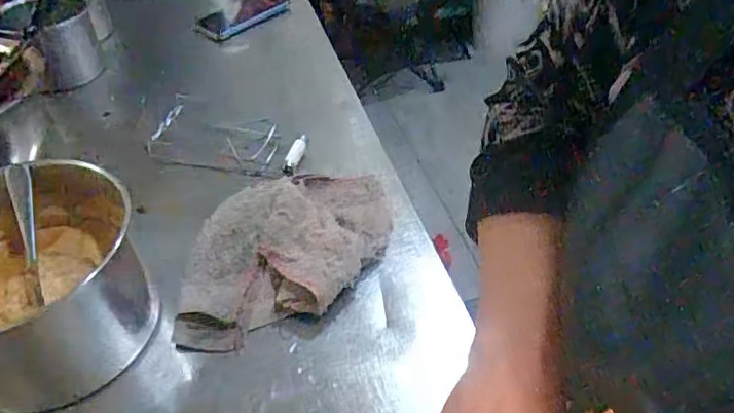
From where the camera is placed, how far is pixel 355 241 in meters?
0.569

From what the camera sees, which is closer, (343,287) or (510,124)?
(510,124)

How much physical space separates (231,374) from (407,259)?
195 mm

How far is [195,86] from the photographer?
114.6cm

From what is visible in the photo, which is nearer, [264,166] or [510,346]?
[510,346]

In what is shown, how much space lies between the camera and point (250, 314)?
0.541 meters

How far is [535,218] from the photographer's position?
0.318 meters

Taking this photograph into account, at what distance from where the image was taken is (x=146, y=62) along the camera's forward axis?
1.079 m

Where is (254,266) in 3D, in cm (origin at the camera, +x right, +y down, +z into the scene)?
(-10.8, 5.7, 56.4)

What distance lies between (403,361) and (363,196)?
0.203 metres

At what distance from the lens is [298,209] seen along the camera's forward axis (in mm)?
589

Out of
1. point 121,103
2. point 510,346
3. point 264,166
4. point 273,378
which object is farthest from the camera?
point 121,103

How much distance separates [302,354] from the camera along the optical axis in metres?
0.513

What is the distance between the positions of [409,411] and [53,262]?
35.7 cm

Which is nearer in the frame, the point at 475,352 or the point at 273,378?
the point at 475,352

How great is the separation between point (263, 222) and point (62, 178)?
0.210 metres

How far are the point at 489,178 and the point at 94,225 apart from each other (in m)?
0.423

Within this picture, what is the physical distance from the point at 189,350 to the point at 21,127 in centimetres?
37.7

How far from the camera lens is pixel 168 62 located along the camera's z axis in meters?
1.086

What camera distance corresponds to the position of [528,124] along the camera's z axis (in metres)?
0.341

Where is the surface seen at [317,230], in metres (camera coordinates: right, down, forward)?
(-0.048, 0.023, 0.564)

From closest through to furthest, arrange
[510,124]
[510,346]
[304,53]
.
[510,346] < [510,124] < [304,53]

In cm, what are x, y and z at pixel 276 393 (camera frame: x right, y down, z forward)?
(-7.6, 15.6, 49.1)
